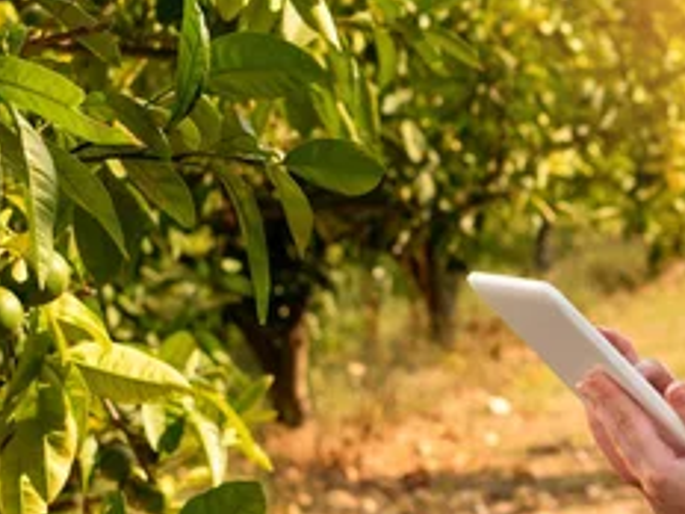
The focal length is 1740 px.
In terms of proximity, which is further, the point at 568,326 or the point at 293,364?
the point at 293,364

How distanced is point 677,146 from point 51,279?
6.41 metres

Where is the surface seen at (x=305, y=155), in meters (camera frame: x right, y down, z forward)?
(-0.04, -0.11, 1.86)

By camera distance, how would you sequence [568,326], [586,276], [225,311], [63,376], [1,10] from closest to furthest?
[568,326] < [63,376] < [1,10] < [225,311] < [586,276]

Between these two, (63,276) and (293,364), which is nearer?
(63,276)

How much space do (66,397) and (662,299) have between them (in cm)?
1236

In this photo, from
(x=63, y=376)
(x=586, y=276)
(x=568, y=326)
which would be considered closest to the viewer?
(x=568, y=326)

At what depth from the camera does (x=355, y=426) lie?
841 centimetres

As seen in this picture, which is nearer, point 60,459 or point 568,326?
point 568,326

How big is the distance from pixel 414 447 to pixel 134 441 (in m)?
5.29

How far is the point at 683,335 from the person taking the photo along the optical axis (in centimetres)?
1206

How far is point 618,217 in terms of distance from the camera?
851cm

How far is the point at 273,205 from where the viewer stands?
7.27 metres

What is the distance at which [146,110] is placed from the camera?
1743 mm

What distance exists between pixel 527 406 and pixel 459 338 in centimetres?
175

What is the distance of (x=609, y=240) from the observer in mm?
17670

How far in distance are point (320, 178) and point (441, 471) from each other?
619 cm

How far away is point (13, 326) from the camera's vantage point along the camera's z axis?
1.96 metres

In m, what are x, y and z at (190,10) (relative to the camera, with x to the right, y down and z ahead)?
(-0.15, -0.24, 1.67)

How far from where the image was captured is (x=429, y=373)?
9.95 metres

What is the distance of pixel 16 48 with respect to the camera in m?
1.71

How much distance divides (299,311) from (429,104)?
4.66 feet

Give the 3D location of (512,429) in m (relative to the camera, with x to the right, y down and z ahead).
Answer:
(0.86, 0.88, 8.86)
